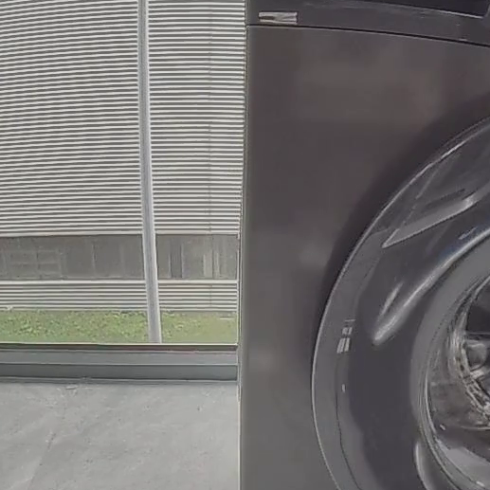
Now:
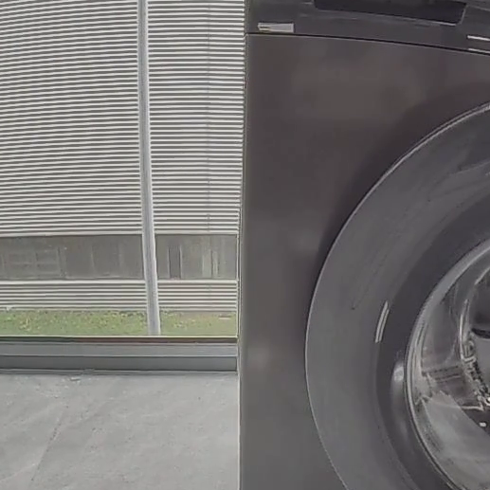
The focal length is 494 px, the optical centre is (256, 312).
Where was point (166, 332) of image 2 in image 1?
[166, 335]
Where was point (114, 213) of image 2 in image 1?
[112, 213]
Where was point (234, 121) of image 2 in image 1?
[235, 117]
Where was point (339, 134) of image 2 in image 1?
[351, 136]
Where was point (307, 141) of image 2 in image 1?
[315, 144]
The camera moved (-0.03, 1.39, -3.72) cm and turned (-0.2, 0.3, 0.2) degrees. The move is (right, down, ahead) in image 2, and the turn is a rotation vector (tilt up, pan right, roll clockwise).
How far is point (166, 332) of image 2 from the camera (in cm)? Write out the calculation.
Same point in image 1: (166, 335)
Lens distortion: small
Corrected for the turn = (166, 335) rotated by (0.2, -0.3, -0.2) degrees = (163, 334)
Parallax in x = 163 − 166 = -3 px, too small to triangulate
Depth by eye ≈ 129.9 cm
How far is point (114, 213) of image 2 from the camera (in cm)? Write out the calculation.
Same point in image 1: (112, 213)
Lens distortion: small
Corrected for the turn = (112, 213) rotated by (0.2, -0.3, -0.2) degrees = (109, 212)
Parallax in x = 109 − 114 = -5 px, too small to triangulate
Depth by eye ≈ 116.2 cm
